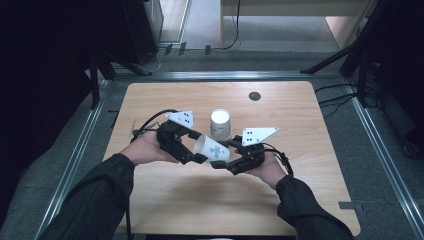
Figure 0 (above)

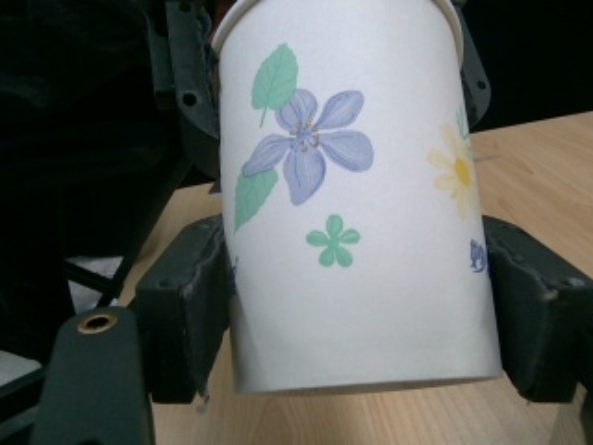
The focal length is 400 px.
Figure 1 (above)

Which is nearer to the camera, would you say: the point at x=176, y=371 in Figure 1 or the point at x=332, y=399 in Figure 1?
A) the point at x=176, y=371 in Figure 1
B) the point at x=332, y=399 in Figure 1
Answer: A) the point at x=176, y=371 in Figure 1
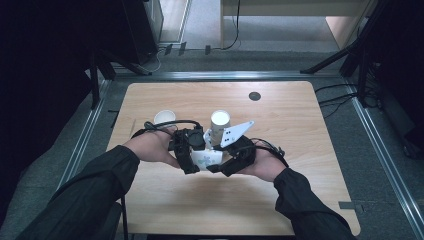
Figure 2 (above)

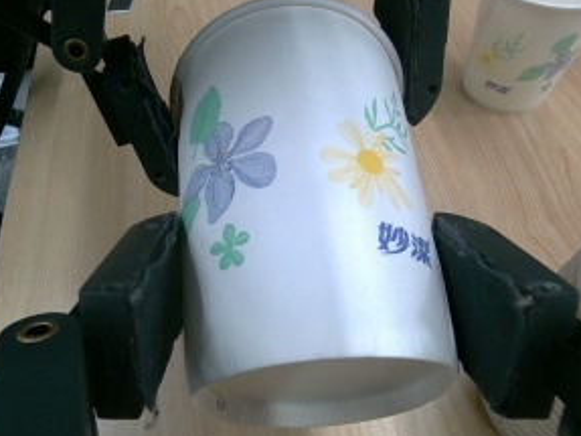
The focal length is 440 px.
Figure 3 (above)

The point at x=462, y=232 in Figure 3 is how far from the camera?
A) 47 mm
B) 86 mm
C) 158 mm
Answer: B) 86 mm
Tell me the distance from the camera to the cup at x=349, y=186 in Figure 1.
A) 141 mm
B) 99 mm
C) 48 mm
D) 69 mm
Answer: D) 69 mm
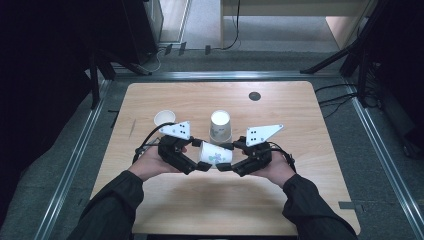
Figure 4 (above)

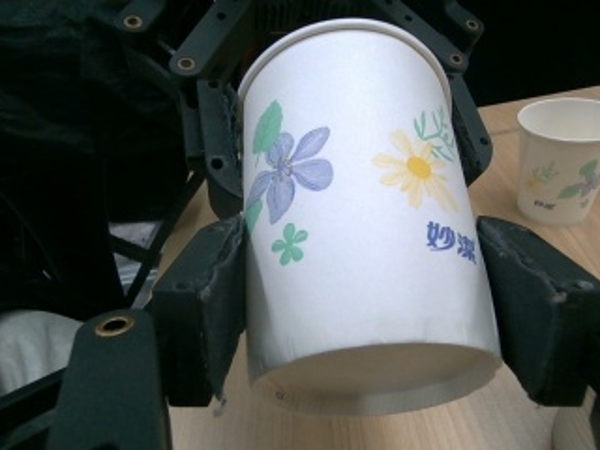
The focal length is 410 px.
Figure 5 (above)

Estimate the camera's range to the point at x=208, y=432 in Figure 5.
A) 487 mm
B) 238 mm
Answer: B) 238 mm
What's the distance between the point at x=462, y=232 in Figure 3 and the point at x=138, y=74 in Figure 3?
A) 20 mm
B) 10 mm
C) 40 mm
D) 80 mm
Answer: D) 80 mm
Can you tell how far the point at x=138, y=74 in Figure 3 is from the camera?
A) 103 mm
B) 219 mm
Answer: A) 103 mm
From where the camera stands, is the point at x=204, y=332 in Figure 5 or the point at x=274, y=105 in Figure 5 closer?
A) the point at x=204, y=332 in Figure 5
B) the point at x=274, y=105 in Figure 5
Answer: A) the point at x=204, y=332 in Figure 5
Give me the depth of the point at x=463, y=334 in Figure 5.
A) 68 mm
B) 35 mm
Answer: A) 68 mm
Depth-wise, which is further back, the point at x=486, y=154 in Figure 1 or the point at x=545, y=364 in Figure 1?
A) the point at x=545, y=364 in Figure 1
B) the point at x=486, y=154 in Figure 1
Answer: B) the point at x=486, y=154 in Figure 1
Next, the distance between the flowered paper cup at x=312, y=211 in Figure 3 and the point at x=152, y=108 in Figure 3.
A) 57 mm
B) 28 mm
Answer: A) 57 mm
